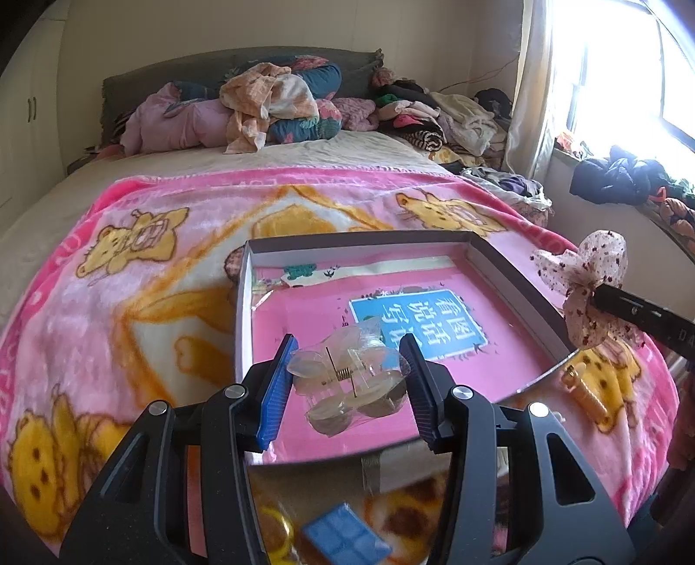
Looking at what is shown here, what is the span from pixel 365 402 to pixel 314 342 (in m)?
0.14

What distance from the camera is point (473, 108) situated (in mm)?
1406

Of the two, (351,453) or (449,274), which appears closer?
(351,453)

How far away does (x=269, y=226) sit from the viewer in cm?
37.2

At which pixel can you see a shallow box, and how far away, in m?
(513, 269), 0.283 m

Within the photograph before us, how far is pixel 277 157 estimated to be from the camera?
2.523ft

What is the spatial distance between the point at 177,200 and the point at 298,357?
0.47m

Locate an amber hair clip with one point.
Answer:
(584, 387)

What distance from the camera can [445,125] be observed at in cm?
138.0

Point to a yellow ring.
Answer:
[278, 535]

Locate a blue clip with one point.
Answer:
[343, 539]

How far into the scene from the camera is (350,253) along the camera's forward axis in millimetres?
314

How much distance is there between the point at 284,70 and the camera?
0.87 meters

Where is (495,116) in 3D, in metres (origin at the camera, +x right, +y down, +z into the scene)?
(1.084, -1.166, 1.472)

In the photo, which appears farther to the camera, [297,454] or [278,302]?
[278,302]

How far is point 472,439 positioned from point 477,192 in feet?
2.19

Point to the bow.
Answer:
(582,282)

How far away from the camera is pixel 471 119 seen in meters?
1.31

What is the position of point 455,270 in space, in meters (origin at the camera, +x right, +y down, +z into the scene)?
(0.141, -0.009, 0.329)

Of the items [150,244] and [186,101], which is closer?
[150,244]

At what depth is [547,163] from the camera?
130.9 cm

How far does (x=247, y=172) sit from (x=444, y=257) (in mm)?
454
